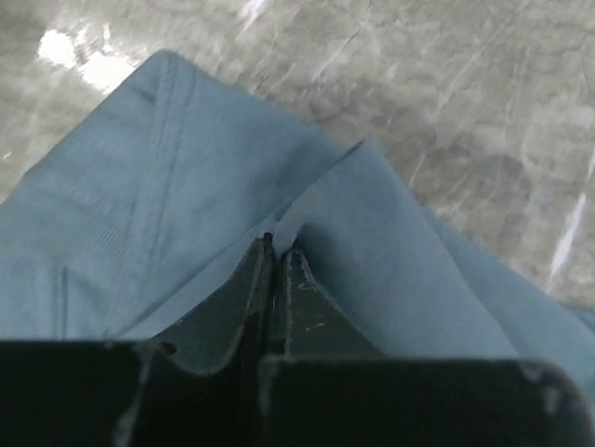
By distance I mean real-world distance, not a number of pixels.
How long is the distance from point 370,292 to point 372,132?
55mm

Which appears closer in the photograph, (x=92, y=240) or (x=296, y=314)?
(x=296, y=314)

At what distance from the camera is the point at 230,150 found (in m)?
0.173

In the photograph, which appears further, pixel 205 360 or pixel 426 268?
pixel 426 268

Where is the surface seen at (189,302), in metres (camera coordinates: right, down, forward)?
(-0.036, 0.026, 0.178)

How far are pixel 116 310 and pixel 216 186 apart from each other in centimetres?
5.4

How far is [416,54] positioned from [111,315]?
13.8 centimetres

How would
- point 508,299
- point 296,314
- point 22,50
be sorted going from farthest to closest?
point 508,299 > point 22,50 > point 296,314

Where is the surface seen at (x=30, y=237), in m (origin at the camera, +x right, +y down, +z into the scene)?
(-0.086, 0.004, 0.171)

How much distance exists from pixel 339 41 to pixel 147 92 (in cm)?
6.6

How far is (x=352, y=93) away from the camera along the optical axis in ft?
0.589

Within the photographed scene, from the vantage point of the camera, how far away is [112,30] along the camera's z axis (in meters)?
0.165

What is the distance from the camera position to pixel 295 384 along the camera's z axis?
3.3 centimetres

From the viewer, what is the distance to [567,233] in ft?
0.658

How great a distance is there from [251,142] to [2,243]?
87 mm

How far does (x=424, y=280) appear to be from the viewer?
0.172 metres

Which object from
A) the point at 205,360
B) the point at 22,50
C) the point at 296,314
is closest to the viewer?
the point at 205,360

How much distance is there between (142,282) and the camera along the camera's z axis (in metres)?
0.177

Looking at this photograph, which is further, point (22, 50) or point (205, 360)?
point (22, 50)

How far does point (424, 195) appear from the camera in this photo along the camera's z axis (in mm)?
190

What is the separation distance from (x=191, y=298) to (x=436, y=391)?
15.2 centimetres

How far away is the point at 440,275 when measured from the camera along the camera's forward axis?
0.175m

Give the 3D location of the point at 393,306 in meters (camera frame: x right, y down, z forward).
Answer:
(0.031, 0.027, 0.173)
